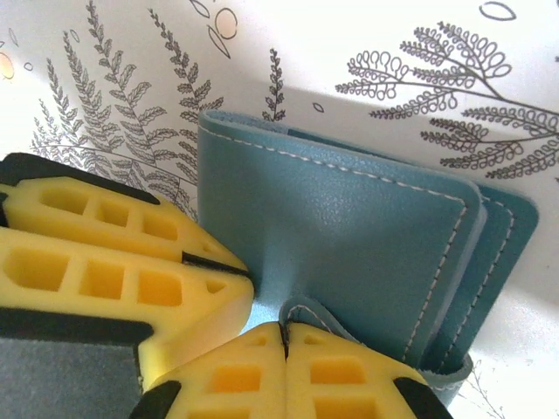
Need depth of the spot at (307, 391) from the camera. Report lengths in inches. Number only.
2.3

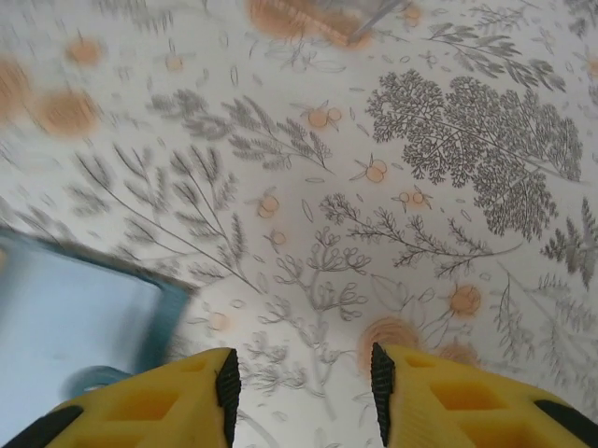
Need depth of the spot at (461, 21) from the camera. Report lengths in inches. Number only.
9.9

